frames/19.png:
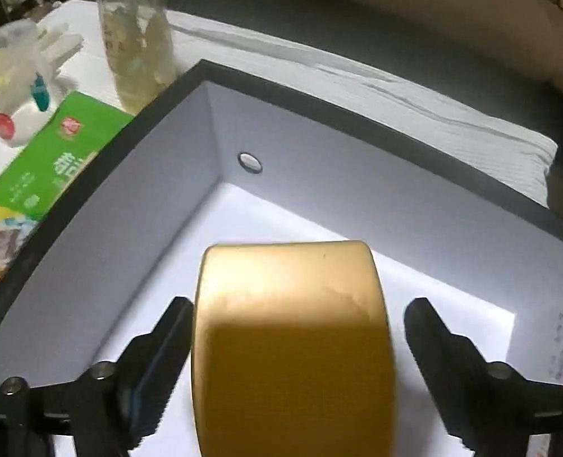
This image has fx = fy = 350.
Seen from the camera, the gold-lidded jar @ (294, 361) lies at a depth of 0.101 m.
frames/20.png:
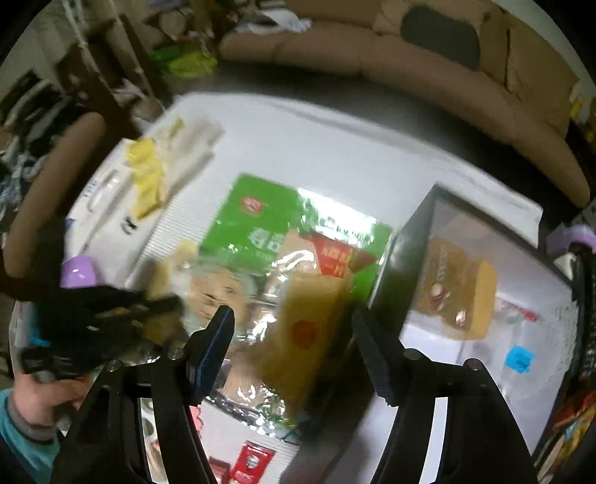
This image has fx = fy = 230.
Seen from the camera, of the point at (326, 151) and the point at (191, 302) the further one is the point at (326, 151).
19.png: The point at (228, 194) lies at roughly 0.274 m from the camera.
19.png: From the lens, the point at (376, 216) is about 0.221 m away.
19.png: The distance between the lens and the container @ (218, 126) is 0.227 m.
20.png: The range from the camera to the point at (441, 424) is 0.178 m.
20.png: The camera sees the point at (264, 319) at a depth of 0.232 m.
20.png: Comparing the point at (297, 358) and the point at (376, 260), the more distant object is the point at (376, 260).
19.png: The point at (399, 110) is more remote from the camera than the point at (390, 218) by 0.104 m.
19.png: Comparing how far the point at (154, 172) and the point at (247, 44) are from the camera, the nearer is the point at (154, 172).
